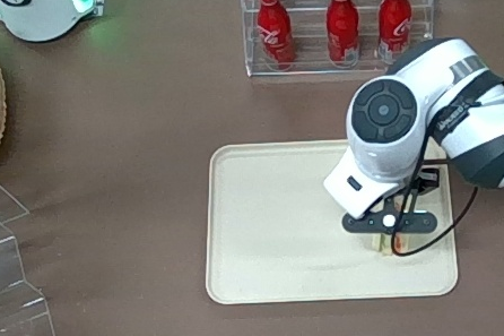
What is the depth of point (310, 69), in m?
1.252
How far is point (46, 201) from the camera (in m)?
1.186
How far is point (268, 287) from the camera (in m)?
1.112
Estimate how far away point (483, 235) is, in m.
1.129
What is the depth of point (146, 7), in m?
1.325
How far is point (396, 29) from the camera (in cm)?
116.3
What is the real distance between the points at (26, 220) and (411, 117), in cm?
71.3
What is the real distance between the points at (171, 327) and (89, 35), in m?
0.558
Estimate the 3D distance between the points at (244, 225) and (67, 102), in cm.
38.9
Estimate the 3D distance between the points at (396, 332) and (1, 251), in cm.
62.4
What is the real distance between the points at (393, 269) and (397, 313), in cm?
6.7
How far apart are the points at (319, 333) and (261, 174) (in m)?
0.274
